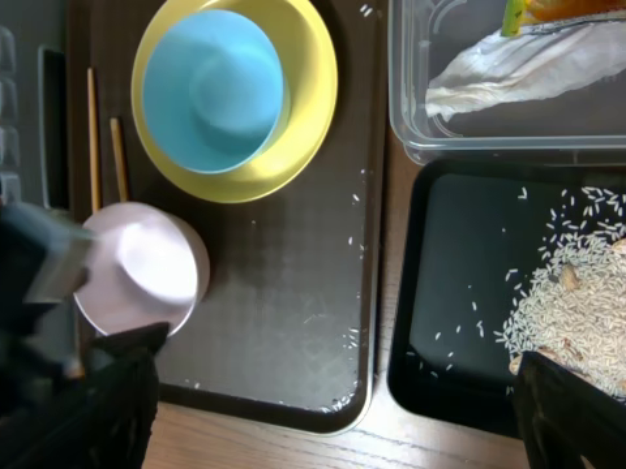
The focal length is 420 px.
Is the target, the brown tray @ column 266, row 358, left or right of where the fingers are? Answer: Going by the photo, left.
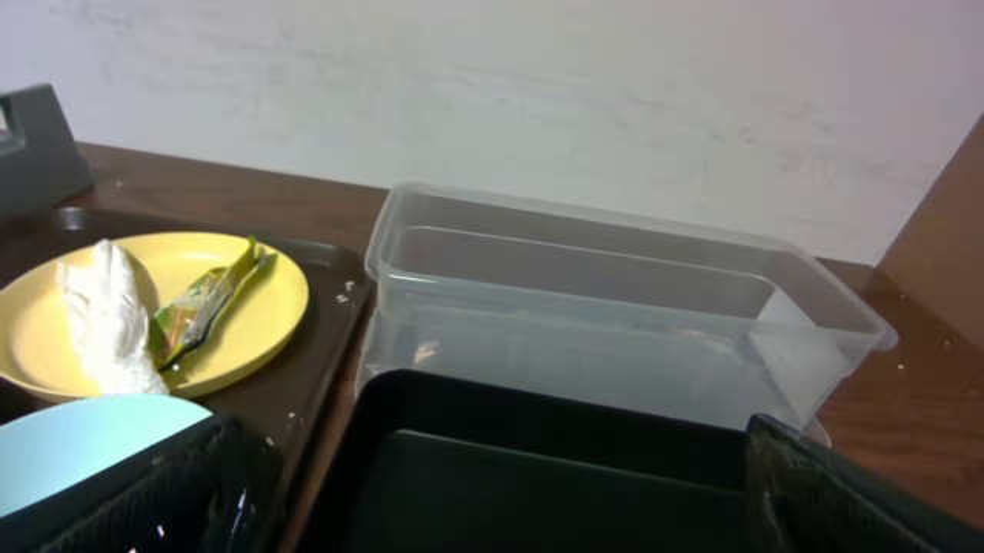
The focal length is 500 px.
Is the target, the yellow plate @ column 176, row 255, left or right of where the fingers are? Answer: Going by the photo, left.
